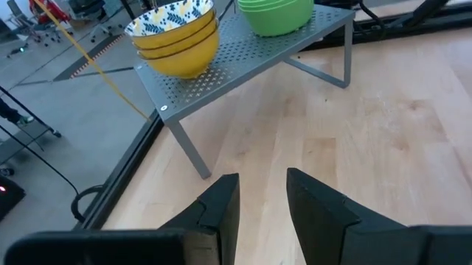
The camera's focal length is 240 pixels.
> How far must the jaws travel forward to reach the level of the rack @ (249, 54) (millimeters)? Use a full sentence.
The gripper's remaining advance to be level with the rack @ (249, 54) is 266 millimeters.
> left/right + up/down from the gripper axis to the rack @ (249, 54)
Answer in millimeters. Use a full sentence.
In the gripper's frame, pointing the fingers straight at the rack @ (249, 54) calls for a shift of 6 millimeters to the right and 48 millimeters up.
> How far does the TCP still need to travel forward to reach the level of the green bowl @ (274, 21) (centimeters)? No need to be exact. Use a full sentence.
Looking down the gripper's axis, the fingertips are behind the green bowl @ (274, 21) by 27 centimeters.
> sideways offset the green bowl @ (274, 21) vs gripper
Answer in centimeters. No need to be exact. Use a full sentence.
Lining my fingers up with the green bowl @ (274, 21) takes a sideways move of 4 centimeters to the right.
